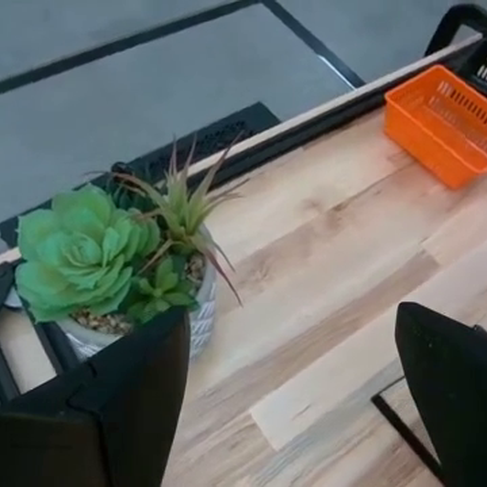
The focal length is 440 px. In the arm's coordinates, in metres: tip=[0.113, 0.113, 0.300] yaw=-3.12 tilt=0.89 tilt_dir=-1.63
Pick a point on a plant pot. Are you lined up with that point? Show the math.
Plant pot: at (88, 340)
Spot straight below the gripper: (228, 454)
Gap right in the picture ~ -0.105 m
Gap up in the picture ~ 0.061 m
Picture right, in the arm's axes = (cos(yaw), sin(yaw)) = (cos(-3.12), sin(-3.12)) = (-1.000, -0.022)
Picture up, in the arm's axes = (-sin(yaw), cos(yaw)) = (0.022, -1.000)
Move = gap right * picture right + gap up * picture up = -0.105 * (-1.000, -0.022) + 0.061 * (0.022, -1.000) = (0.106, -0.059) m
Goal = tip + move = (0.113, 0.113) + (0.106, -0.059) = (0.219, 0.054) m
Length of the move = sqrt(0.106**2 + (-0.059)**2) = 0.121 m
Lined up (within 0.02 m)? 0.121 >= 0.02, so no
